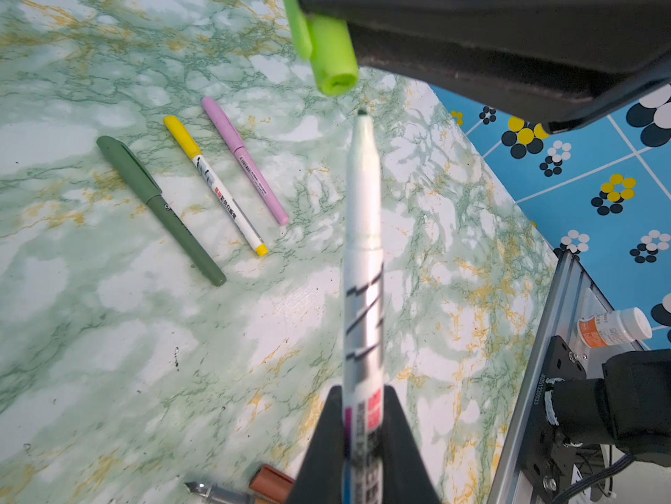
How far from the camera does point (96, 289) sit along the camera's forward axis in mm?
221

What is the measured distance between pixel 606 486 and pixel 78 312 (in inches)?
22.69

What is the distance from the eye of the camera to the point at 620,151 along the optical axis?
0.453 metres

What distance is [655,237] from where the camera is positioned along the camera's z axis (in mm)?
473

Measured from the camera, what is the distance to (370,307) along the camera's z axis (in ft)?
0.235

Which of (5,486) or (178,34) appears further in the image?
(178,34)

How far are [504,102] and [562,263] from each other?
1.956 feet

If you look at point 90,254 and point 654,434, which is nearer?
point 90,254

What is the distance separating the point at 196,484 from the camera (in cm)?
20.6

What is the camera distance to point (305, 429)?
0.250 m

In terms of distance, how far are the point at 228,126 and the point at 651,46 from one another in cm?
30.3

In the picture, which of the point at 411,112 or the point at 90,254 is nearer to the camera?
the point at 90,254

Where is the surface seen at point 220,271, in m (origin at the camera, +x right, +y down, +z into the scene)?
(-0.089, 0.013, 0.254)

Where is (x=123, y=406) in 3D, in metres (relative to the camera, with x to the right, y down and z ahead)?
(-0.128, 0.087, 0.209)

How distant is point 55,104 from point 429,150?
426mm

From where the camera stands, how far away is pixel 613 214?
1.634ft

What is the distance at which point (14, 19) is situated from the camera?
253 mm

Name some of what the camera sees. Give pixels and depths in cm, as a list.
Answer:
- lime green cap (330, 50): 6.9 cm
- white pen (363, 255): 7.0 cm
